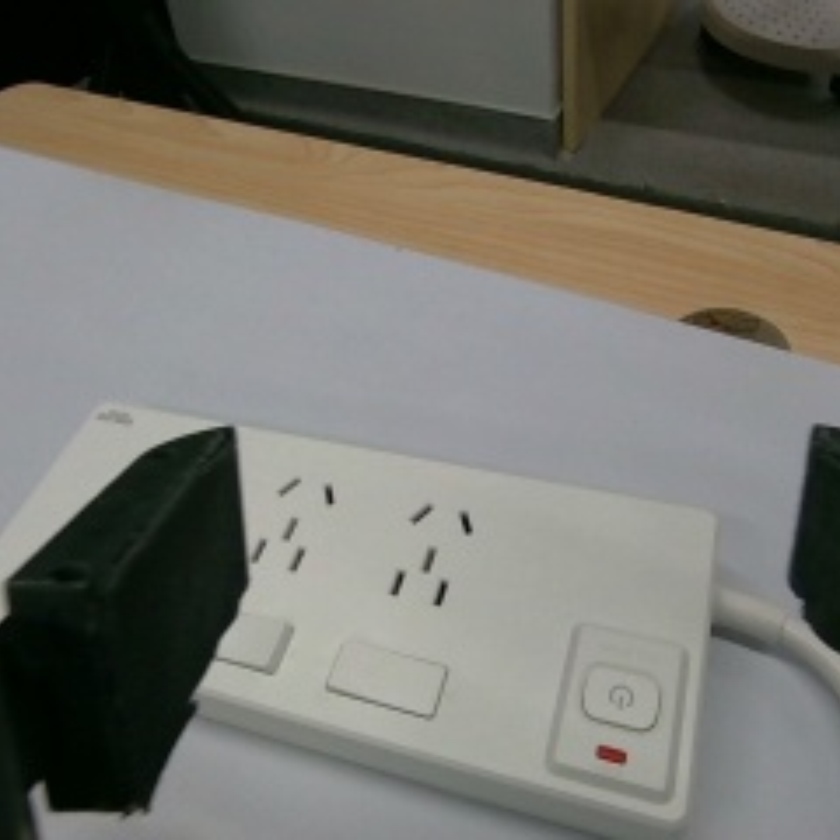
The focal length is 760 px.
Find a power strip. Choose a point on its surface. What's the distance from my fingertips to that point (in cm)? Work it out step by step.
Where the fingertips would meet: pixel (513, 478), depth: about 11.2 cm
Power strip: pixel (463, 645), depth: about 19.6 cm
Forward = object depth - fingertip depth = 19.6 - 11.2 = 8.4 cm
Right of the fingertips: about -0.6 cm
Down from the fingertips: about 5.0 cm
Straight-line distance = sqrt(forward^2 + right^2 + down^2) = sqrt(8.4^2 + (-0.6)^2 + 5.0^2) = 9.8 cm
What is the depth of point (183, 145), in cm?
47.2
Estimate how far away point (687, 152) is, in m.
1.463
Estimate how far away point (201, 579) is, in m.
0.084
